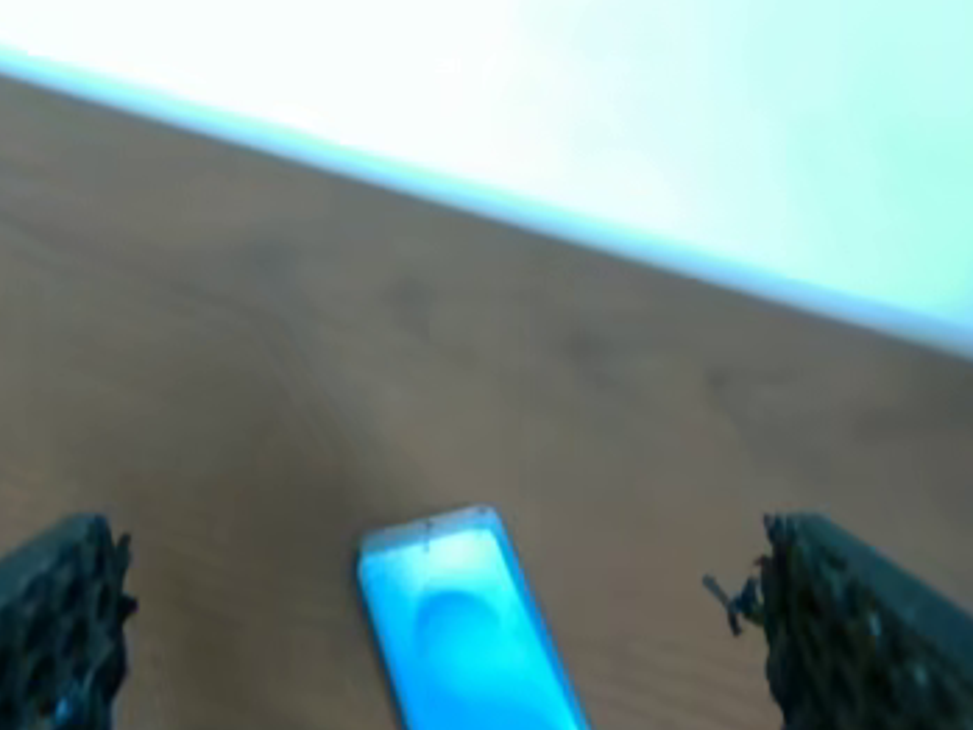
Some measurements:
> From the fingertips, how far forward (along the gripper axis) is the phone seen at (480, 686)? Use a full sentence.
In the pointing direction, the distance still to close between the jaws and the phone seen at (480, 686) is 0.186 m.
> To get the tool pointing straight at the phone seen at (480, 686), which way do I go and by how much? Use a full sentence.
Pointing the fingers straight at the phone seen at (480, 686) calls for a shift of 0.018 m right and 0.258 m down.
